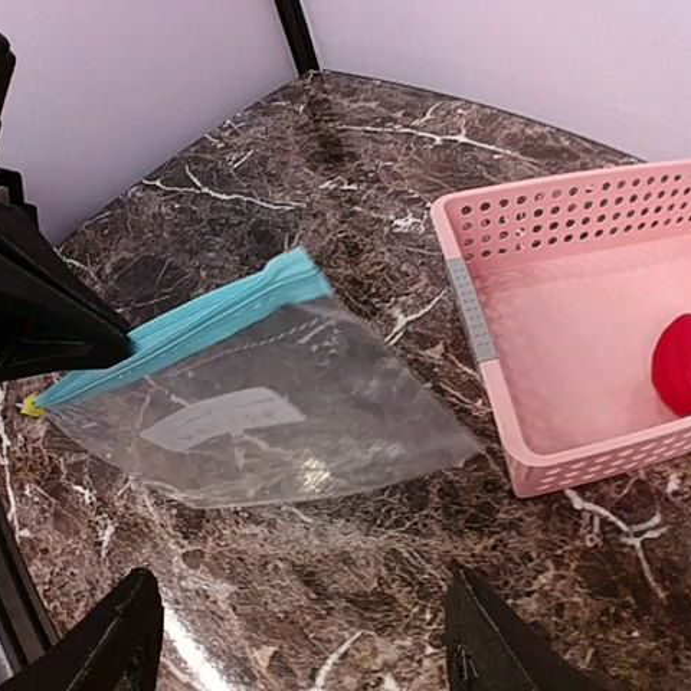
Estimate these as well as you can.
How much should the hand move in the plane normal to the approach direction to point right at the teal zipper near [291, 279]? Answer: Shift 0.4cm left and 4.1cm up.
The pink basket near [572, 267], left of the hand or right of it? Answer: Right, judging by the image.
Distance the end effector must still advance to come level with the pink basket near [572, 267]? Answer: The pink basket near [572, 267] is 29.6cm ahead.
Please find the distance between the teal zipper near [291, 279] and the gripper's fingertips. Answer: My estimate: 9.1cm.
